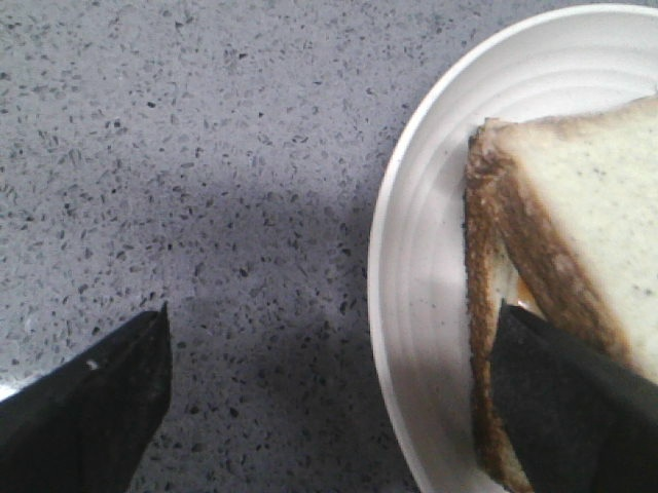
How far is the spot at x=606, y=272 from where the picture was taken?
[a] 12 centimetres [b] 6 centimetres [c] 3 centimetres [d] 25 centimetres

[a] 12 centimetres

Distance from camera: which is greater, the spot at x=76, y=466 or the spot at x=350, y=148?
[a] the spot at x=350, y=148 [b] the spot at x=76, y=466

[a] the spot at x=350, y=148

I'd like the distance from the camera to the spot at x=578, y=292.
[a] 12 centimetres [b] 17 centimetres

[a] 12 centimetres

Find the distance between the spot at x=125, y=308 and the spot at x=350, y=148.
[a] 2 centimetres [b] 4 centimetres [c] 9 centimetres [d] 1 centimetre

[c] 9 centimetres

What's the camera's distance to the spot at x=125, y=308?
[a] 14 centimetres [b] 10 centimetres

[a] 14 centimetres

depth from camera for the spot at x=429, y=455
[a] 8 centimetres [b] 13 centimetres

[b] 13 centimetres

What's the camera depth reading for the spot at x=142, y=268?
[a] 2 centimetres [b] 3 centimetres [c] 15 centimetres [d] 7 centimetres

[c] 15 centimetres

